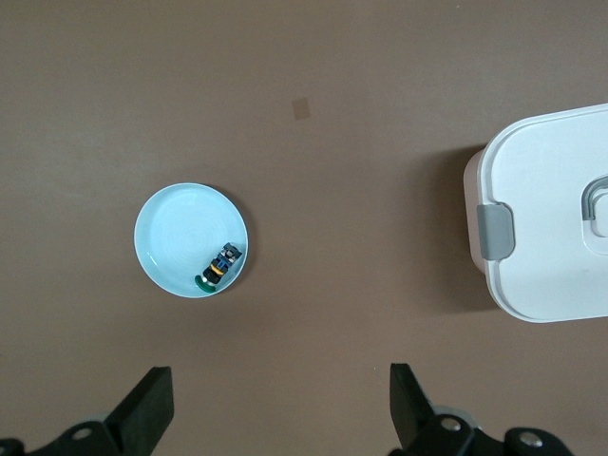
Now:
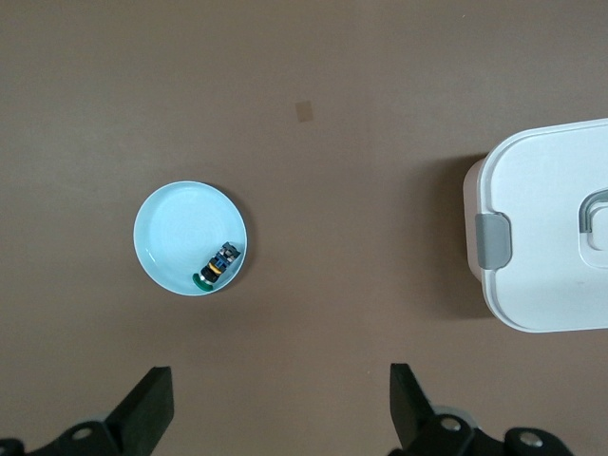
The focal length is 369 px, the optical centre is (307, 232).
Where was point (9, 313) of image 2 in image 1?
[12, 322]
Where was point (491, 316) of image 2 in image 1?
[496, 308]
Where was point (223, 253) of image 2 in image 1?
[225, 253]
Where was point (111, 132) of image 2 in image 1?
[108, 137]
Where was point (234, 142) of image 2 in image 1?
[231, 142]
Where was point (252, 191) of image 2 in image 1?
[251, 191]
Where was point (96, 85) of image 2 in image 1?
[91, 89]
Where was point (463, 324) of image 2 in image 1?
[468, 317]
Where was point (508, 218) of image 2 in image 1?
[510, 208]
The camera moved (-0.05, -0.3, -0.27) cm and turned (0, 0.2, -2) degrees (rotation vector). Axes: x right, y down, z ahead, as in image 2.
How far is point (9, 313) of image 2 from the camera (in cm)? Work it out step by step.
In image 1: (12, 322)
Lens distortion: small
Without the rotation = (12, 322) rotated by (0, -0.2, 2) degrees = (7, 312)
Shift in x = 7 − 9 = -2 px, too small to triangulate
Depth ≈ 64.5 cm
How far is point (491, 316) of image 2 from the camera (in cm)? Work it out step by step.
In image 1: (496, 308)
Lens distortion: small
Without the rotation = (496, 308) rotated by (0, -0.2, 2) degrees = (492, 314)
Shift in y = 314 − 316 = -2 px, too small to triangulate
Depth ≈ 58.3 cm
